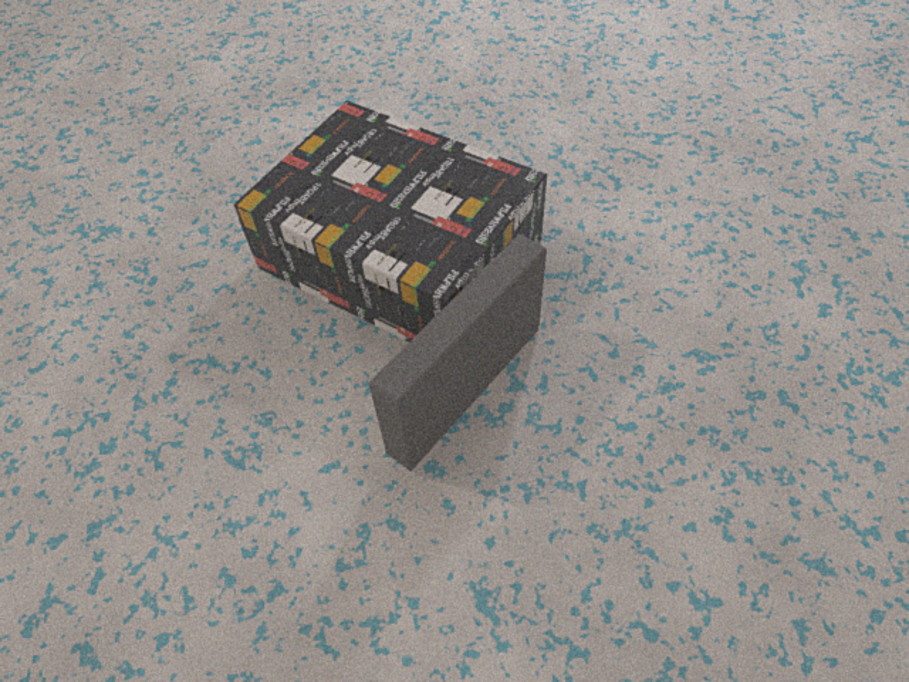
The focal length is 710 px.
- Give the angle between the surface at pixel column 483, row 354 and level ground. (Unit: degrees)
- About 90 deg.
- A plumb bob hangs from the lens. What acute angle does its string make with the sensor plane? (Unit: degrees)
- About 54 deg.
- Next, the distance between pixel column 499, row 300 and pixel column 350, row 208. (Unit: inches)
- About 4 inches.
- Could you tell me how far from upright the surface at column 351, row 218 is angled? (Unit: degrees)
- About 90 deg.
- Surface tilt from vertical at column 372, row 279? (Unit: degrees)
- About 0 deg.
